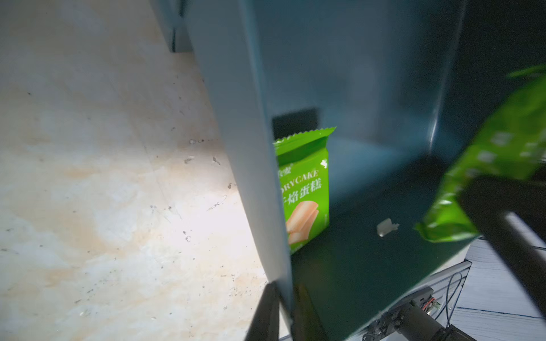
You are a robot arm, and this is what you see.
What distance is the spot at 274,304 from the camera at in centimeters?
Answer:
It's about 7.9 cm away.
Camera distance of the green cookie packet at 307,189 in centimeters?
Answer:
The camera is 10.4 cm from the green cookie packet at 307,189.
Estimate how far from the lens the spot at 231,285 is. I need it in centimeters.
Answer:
The depth is 20.1 cm.
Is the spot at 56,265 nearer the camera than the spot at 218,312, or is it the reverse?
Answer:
The spot at 56,265, I think.
